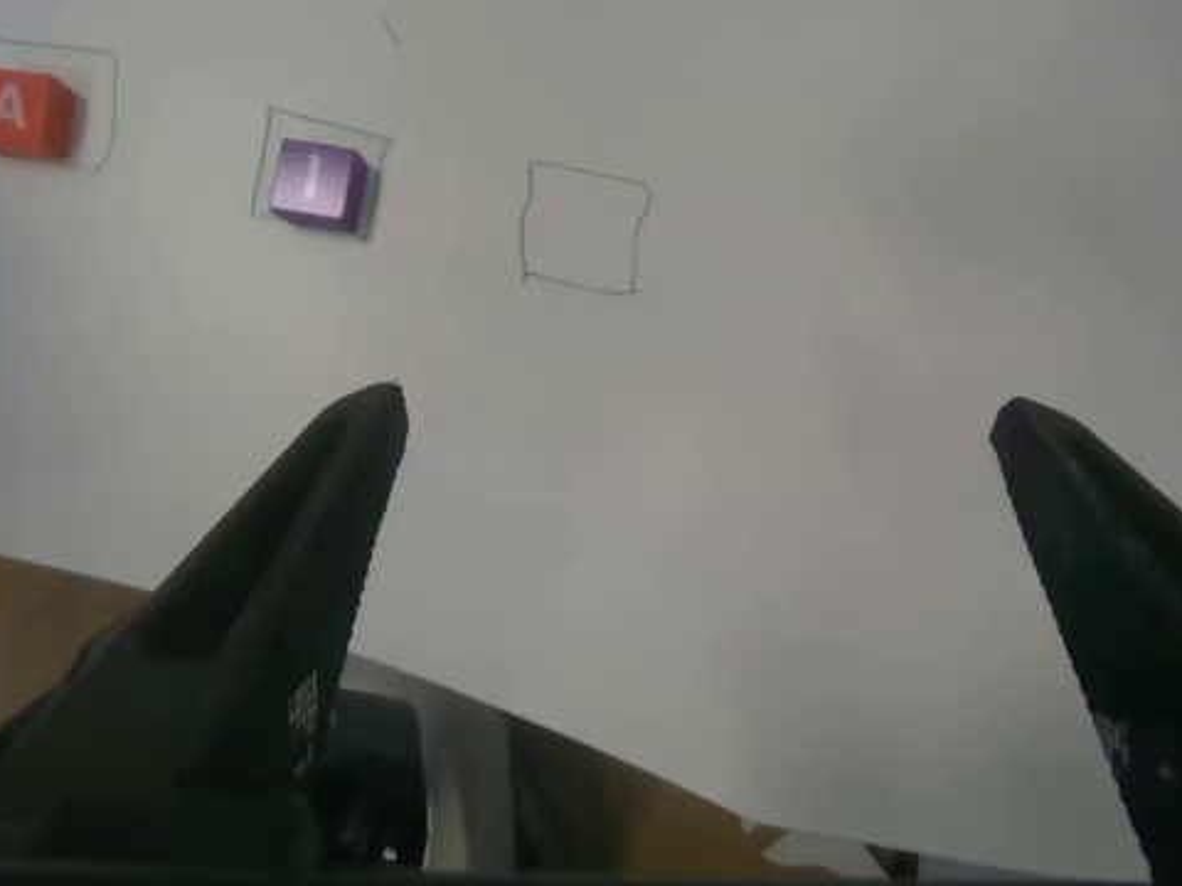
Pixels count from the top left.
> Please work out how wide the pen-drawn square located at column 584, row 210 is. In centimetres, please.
4.7 centimetres
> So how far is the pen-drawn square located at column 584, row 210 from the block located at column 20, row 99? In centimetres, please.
22.4 centimetres
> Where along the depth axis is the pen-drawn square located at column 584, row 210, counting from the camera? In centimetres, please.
32.8 centimetres
